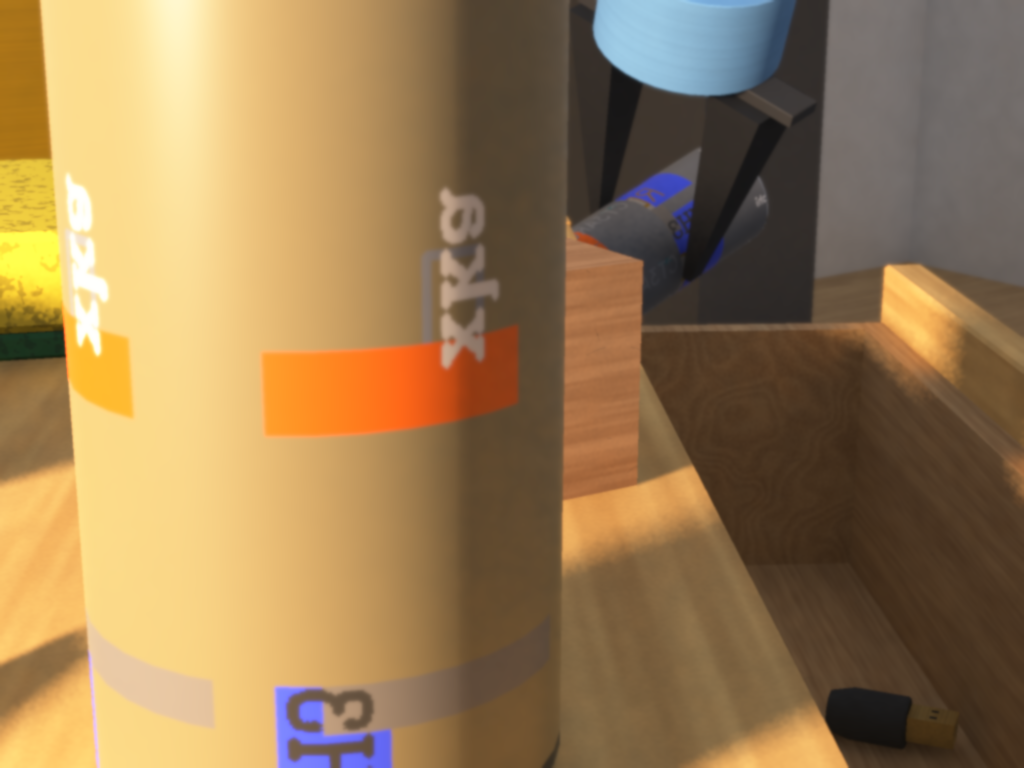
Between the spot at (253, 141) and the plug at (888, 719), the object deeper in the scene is the plug at (888, 719).
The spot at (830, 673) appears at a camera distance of 18.5 in.
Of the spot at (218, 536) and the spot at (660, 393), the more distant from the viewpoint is the spot at (660, 393).
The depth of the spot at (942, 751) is 16.8 in.
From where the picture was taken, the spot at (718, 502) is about 21.2 in away.
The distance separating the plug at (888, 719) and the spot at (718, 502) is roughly 5.0 in.
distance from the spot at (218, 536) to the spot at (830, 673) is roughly 13.3 in
